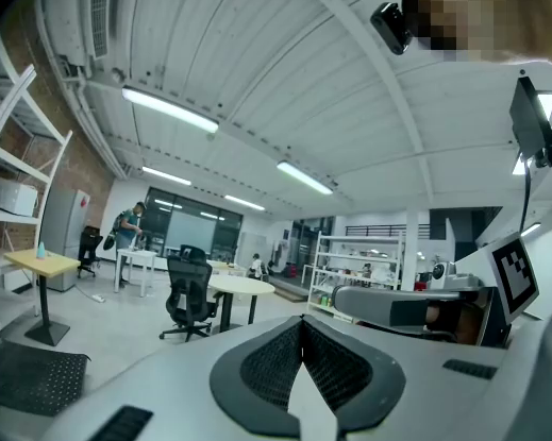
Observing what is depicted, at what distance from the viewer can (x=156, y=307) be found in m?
2.162

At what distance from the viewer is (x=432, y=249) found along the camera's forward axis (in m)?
5.013

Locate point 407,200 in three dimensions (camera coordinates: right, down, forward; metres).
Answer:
(2.853, -0.508, 2.841)

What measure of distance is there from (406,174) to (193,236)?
6.179 metres

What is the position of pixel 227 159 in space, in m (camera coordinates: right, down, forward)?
(-1.040, -1.282, 3.301)

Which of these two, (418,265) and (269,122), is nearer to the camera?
(269,122)

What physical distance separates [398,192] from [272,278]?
4819mm

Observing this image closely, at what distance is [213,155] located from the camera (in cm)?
322.3

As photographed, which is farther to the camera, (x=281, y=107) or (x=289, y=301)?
(x=289, y=301)

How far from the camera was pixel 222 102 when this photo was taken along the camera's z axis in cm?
184.1

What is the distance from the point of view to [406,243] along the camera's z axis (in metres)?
2.642

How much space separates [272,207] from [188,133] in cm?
333.1

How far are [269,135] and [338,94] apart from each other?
120.0 centimetres

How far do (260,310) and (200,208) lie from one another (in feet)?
13.647

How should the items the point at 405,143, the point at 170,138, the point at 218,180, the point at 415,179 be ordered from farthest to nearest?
1. the point at 218,180
2. the point at 170,138
3. the point at 415,179
4. the point at 405,143

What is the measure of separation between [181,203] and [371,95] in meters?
5.864

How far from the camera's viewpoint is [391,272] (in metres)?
2.417

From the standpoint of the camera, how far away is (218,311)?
2648 millimetres

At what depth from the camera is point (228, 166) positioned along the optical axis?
3581 mm

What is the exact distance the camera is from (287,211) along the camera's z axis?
18.881 ft

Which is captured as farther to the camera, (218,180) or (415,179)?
(218,180)

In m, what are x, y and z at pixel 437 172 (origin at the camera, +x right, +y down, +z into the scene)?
(2.633, -0.881, 1.867)

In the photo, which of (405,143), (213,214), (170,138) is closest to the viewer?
(405,143)
